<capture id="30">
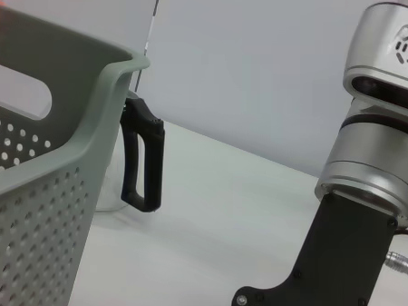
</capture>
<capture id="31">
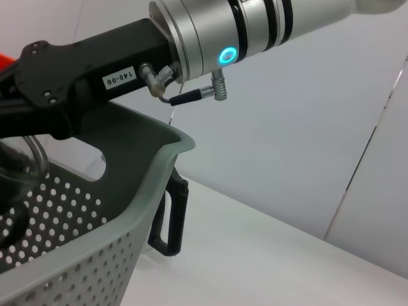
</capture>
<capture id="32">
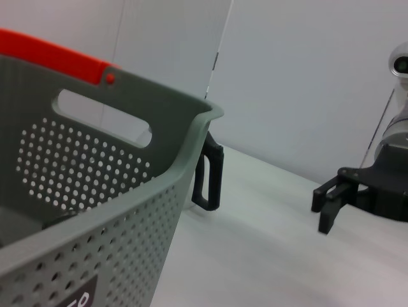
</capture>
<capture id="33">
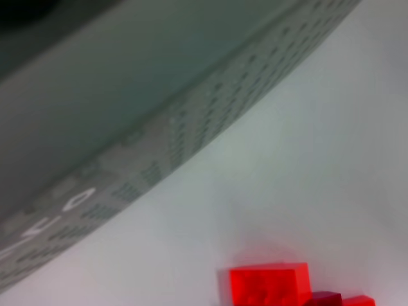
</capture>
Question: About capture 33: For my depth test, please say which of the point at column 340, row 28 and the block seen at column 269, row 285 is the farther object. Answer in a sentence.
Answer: Comparing the block seen at column 269, row 285 and the point at column 340, row 28, the more distant object is the point at column 340, row 28.

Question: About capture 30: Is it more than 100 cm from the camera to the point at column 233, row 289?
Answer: No.

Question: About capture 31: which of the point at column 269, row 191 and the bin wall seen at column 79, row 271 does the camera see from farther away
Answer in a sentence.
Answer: Between the point at column 269, row 191 and the bin wall seen at column 79, row 271, the object deeper in the scene is the point at column 269, row 191.

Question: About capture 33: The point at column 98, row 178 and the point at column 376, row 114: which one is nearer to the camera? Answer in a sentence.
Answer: Between the point at column 376, row 114 and the point at column 98, row 178, the nearer to the camera turns out to be the point at column 98, row 178.

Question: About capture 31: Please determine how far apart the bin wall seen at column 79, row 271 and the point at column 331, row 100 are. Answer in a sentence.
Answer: The vector from the bin wall seen at column 79, row 271 to the point at column 331, row 100 has a length of 72.6 cm.

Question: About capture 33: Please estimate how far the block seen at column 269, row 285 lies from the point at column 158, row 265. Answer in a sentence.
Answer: A string stretched from the block seen at column 269, row 285 to the point at column 158, row 265 would measure 5.3 cm.

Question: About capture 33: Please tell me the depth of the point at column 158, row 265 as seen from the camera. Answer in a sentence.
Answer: As far as I can tell, the point at column 158, row 265 is 18.9 cm from the camera.

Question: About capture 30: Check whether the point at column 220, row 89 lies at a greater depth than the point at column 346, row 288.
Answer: Yes.

